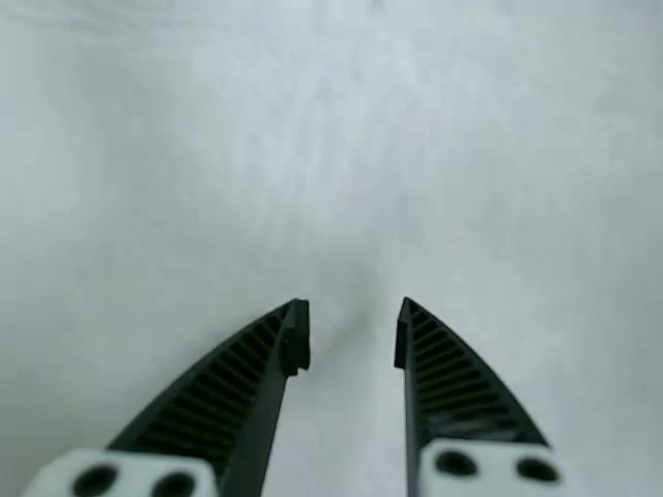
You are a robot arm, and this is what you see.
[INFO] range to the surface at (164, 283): 6.7 inches
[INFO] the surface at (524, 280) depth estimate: 7.5 inches
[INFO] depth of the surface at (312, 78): 6.9 inches
